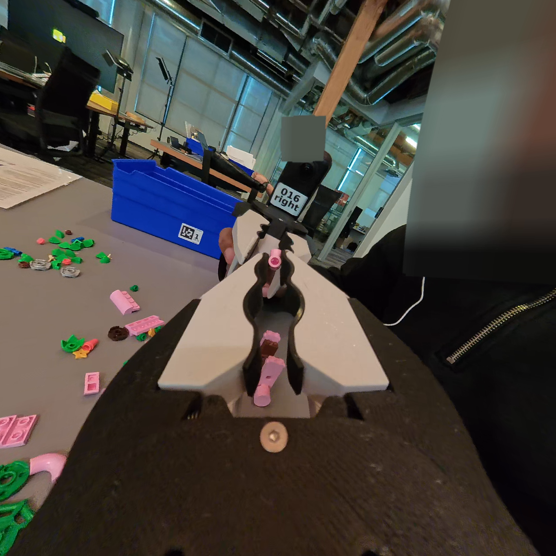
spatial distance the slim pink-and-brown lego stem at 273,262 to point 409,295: 24.5 cm
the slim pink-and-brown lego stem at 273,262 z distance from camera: 13.9 cm
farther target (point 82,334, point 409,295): point 409,295
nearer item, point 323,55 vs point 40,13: point 323,55
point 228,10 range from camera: 378.2 cm
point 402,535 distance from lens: 3.8 cm
